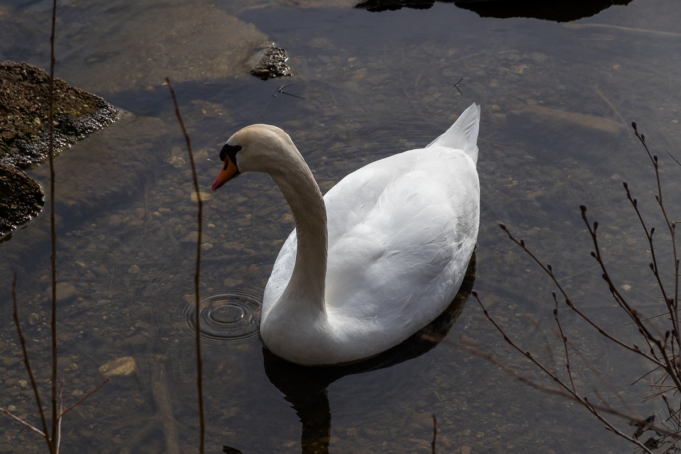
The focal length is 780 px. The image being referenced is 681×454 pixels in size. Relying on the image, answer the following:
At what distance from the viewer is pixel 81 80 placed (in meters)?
9.26

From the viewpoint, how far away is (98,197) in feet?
24.4

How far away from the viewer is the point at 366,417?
548 centimetres

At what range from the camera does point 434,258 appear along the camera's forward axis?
19.5 feet

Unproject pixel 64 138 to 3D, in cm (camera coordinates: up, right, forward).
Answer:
(95, -296, 832)

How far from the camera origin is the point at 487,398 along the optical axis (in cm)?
563

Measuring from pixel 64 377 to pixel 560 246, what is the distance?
4256mm

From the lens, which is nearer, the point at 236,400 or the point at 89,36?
the point at 236,400

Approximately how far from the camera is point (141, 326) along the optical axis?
6.15 meters

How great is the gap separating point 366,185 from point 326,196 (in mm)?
359

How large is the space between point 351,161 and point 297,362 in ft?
9.11

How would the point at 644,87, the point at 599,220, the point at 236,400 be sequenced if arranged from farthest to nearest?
1. the point at 644,87
2. the point at 599,220
3. the point at 236,400

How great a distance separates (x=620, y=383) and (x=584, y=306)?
842 millimetres

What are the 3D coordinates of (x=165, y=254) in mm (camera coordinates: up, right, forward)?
(-240, -1536, 6825)

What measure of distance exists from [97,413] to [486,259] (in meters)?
3.50

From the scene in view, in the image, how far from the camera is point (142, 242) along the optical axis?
693 cm

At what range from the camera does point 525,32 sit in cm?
997

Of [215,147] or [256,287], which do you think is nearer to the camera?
[256,287]

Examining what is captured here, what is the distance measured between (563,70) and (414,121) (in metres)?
2.10

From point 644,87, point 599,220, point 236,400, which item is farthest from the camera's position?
point 644,87

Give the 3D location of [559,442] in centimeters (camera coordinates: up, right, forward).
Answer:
(-146, 149, 528)

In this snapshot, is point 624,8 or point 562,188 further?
point 624,8

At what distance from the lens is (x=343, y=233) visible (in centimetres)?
618
